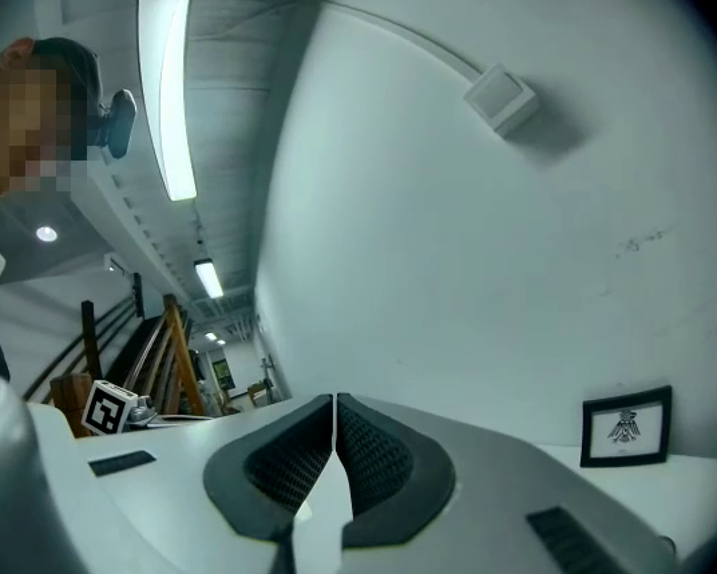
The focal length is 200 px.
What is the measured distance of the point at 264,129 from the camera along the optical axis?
3.594ft

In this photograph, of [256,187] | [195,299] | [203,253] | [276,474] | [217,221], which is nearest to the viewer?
[276,474]

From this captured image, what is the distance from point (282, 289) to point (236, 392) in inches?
139.82

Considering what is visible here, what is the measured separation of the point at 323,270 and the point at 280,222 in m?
0.586

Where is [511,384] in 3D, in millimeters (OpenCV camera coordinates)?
(300, 181, 324)

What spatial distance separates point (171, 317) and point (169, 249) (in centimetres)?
93.6

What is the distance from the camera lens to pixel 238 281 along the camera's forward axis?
9.964 ft

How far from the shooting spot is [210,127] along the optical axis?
0.930 meters

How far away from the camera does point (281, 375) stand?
104.32 inches

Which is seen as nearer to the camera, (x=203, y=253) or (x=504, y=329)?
(x=504, y=329)

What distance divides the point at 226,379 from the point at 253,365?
0.667m

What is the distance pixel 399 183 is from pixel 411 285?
0.243 m

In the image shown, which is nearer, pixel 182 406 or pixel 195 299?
pixel 182 406

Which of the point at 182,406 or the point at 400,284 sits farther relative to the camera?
the point at 182,406

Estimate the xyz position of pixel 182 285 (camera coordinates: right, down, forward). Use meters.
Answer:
(-2.666, -0.052, 2.416)

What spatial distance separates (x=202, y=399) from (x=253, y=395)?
75.26 inches

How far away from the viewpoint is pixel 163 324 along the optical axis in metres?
1.753

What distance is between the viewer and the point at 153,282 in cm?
170.4

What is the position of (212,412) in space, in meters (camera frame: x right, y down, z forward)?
(-2.107, 1.852, 2.185)

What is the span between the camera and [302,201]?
0.866 meters

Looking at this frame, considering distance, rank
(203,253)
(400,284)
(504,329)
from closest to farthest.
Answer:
(504,329), (400,284), (203,253)

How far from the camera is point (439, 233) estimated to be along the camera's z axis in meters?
0.402

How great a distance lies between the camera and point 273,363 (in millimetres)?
3080
